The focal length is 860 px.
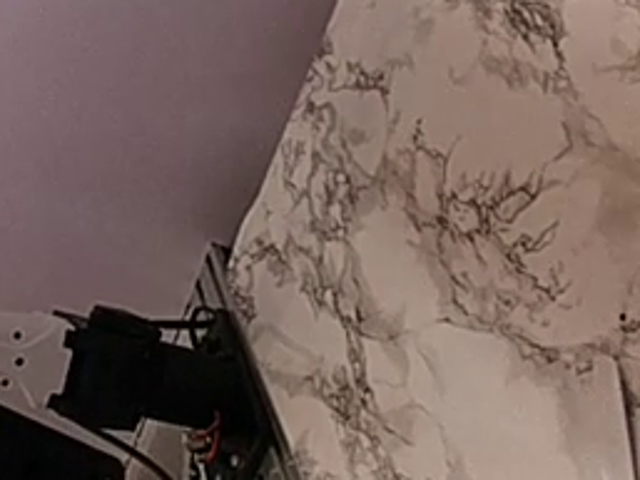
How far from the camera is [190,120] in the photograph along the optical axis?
793mm

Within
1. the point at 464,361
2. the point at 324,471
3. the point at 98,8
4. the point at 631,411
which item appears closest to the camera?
the point at 631,411

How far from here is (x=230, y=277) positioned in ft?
2.551

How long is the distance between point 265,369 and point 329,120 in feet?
0.646

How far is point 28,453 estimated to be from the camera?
177mm

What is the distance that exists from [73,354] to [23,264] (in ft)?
0.838

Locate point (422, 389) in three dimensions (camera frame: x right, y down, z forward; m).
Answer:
(0.051, 0.076, 0.431)

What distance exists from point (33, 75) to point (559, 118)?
0.526 metres

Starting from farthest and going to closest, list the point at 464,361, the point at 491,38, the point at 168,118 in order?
the point at 168,118 > the point at 491,38 > the point at 464,361

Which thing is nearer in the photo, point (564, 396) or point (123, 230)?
point (564, 396)

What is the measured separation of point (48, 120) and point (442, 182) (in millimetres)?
438

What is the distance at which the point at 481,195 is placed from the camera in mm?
429

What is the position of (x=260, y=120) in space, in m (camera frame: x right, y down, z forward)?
(-0.057, -0.113, 0.808)

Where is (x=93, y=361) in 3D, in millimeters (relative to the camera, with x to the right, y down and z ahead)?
(-159, 89, 593)

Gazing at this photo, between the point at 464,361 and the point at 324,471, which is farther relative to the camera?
the point at 324,471

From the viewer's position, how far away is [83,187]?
0.793m

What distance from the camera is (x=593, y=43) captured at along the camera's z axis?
0.372m

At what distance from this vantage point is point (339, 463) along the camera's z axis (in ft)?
1.602

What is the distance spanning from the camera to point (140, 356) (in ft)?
2.031

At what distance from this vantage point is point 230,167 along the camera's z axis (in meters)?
0.819

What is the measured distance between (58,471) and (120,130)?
0.634 meters

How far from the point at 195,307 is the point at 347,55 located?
0.994ft
